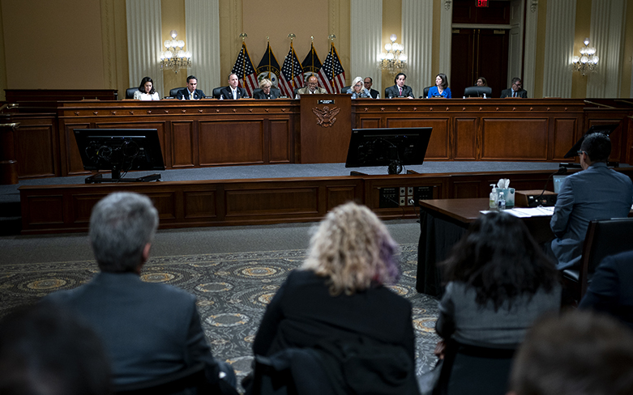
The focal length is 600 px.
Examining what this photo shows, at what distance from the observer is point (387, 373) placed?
5.94ft

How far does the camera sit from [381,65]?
44.4 ft

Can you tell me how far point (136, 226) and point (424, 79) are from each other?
41.1 feet

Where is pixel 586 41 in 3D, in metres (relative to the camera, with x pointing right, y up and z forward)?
(6.34, 3.67, 14.03)

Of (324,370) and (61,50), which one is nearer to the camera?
(324,370)

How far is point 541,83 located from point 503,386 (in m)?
13.4

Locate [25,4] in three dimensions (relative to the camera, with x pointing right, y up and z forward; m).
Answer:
(-5.70, 3.79, 11.73)

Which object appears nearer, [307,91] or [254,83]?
[307,91]

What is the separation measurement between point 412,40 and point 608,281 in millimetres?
12141

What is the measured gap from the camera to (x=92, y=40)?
1215 centimetres

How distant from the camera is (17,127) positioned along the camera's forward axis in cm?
851

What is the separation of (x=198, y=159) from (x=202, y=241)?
3.98m

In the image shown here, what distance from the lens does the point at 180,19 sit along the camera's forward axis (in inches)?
495

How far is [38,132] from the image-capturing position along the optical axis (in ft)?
29.1

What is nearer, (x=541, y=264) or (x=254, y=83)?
(x=541, y=264)

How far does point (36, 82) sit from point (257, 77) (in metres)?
4.41

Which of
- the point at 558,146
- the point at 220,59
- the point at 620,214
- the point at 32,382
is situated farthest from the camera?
the point at 220,59

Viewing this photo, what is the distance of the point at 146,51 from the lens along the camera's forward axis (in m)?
12.4

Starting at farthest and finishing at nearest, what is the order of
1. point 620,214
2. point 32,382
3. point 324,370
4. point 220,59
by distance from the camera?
1. point 220,59
2. point 620,214
3. point 324,370
4. point 32,382

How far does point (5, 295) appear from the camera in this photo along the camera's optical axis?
4.51m

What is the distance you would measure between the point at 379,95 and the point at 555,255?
977 centimetres

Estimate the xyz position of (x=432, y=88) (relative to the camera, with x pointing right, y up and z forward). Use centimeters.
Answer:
(222, 209, 1146)

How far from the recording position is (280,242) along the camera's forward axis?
20.1ft
